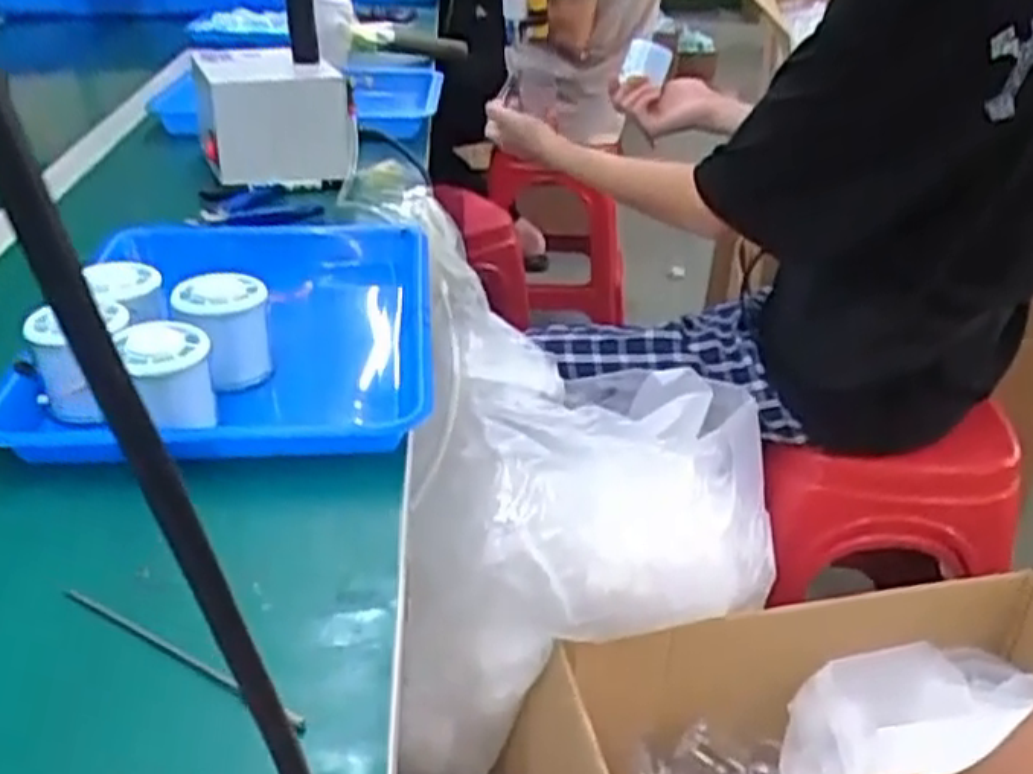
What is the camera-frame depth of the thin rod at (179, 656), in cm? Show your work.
Edges: (70, 590), (305, 729)
True size parallel to the image plane ≈ 11.9 cm
Size in the image = sqrt((305 - 70)^2 + (729 - 590)^2) = 273 px
Focal length ≈ 1000 px
Distance = focal length * true size / size in the image = 1000 * 11.9 / 273 = 43.6 cm
